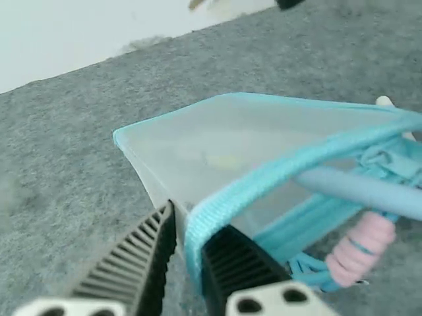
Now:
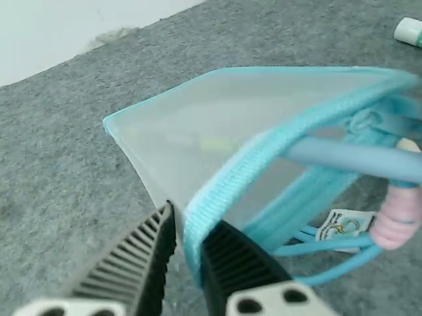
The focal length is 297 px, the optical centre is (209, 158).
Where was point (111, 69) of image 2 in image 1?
[141, 75]
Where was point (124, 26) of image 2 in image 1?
[158, 34]
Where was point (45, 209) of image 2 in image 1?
[69, 204]
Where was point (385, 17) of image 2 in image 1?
[416, 50]
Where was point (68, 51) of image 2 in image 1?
[101, 53]
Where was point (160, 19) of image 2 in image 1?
[192, 31]
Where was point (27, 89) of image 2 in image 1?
[59, 85]
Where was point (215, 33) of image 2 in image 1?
[246, 49]
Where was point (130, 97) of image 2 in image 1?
[159, 103]
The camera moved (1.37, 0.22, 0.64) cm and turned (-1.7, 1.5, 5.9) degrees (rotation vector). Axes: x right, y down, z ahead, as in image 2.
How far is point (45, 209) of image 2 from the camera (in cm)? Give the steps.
Same point in image 1: (69, 204)
Lens distortion: small
Without the rotation = (69, 204) rotated by (1.7, -1.5, -5.9) degrees = (65, 210)
Disparity in x = 65 - 45 = 20 px
Pixels from centre = 65 - 209 = -144 px
Depth = (focal length * move right - pixels from centre * move ahead) / disparity = (297 * 1.37 - (-144) * 0.64) / 20 = (406.89 - (-92.16)) / 20 = 499.05 / 20 = 25.0 cm
